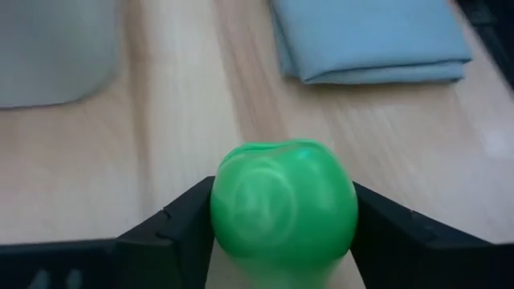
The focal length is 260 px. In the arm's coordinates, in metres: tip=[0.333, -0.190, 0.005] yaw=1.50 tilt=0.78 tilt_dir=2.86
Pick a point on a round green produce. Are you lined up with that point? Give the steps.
Round green produce: at (283, 210)
Where the gripper would land if lowered vertically: (283, 192)
Error right in the picture ≈ -0.011 m
Error up in the picture ≈ -0.014 m
Picture right, in the arm's axes = (cos(yaw), sin(yaw)) = (cos(1.50), sin(1.50)) = (0.071, 0.997)
Picture up, in the arm's axes = (-sin(yaw), cos(yaw)) = (-0.997, 0.071)
Move = error right * picture right + error up * picture up = -0.011 * (0.071, 0.997) + (-0.014) * (-0.997, 0.071) = (0.013, -0.012) m
Goal = tip + move = (0.333, -0.190) + (0.013, -0.012) = (0.346, -0.202) m
Length of the move = sqrt(0.013^2 + (-0.012)^2) = 0.018 m
Lined up (within 0.02 m)? 0.018 < 0.02, so yes
